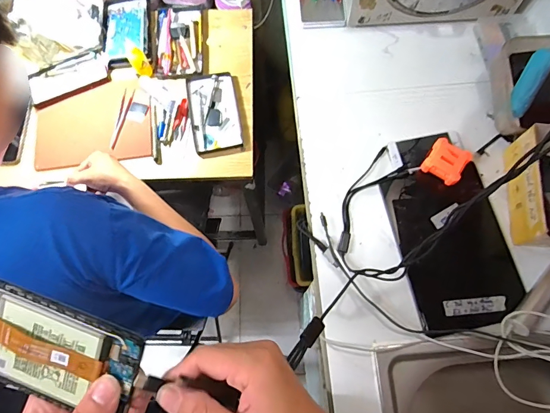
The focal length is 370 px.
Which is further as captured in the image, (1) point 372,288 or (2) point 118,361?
(1) point 372,288

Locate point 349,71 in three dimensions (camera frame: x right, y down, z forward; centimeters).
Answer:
(15.4, -27.7, 75.4)

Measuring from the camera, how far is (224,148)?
0.791m

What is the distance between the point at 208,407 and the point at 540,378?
69.8 cm

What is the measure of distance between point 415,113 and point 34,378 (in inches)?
27.14

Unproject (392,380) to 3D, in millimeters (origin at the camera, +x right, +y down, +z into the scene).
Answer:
(186, 274, 579)

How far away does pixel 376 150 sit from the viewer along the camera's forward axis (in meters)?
0.683

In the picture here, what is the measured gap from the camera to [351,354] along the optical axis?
58.4 centimetres

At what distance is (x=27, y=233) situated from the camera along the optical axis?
1.376 ft

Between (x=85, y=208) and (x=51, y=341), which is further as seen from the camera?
(x=85, y=208)

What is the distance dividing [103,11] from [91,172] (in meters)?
0.451

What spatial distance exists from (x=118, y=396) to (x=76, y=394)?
0.108 feet

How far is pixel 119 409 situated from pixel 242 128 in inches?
24.78

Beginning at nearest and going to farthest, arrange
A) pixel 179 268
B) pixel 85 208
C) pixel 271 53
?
pixel 85 208 < pixel 179 268 < pixel 271 53

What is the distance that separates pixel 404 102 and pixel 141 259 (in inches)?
21.90

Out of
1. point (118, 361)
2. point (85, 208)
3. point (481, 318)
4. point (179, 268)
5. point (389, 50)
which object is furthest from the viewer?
point (389, 50)

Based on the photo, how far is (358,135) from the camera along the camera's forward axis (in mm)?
701

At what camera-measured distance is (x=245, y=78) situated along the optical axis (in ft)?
2.756

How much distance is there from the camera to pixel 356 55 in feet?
2.479

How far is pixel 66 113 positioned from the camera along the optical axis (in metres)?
0.826

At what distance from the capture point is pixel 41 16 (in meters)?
0.815

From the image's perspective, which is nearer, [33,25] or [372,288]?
[372,288]

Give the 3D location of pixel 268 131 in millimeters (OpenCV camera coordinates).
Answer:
(-23, -268, 1314)
